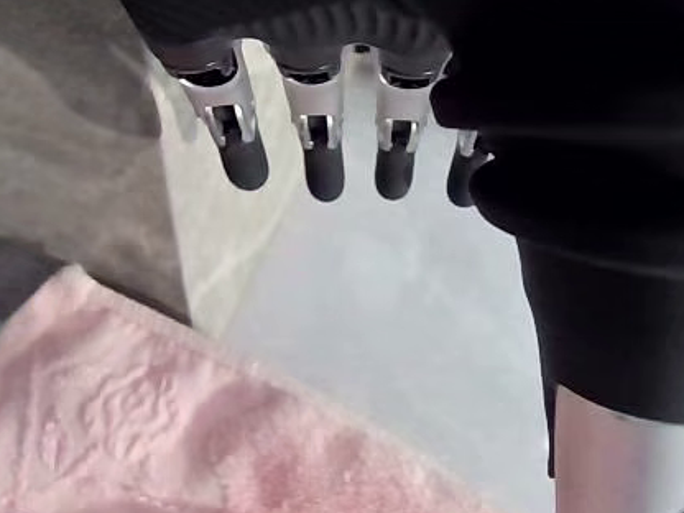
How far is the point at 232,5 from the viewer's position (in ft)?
0.263

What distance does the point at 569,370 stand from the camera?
0.065 metres

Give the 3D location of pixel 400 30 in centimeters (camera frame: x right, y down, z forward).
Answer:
(1.0, -3.6, 8.1)

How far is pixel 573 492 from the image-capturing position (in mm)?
72

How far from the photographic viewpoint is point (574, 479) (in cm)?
7.1

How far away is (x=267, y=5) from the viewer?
0.079 m

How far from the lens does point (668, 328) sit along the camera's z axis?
53mm

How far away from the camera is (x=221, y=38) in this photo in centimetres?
9.4

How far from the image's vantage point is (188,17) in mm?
84

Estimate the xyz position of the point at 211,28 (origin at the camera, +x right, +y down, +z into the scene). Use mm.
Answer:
(-21, -38, 86)

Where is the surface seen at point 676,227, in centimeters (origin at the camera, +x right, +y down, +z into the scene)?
(3.3, -0.3, 4.8)

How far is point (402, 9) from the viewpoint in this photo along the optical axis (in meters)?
0.070
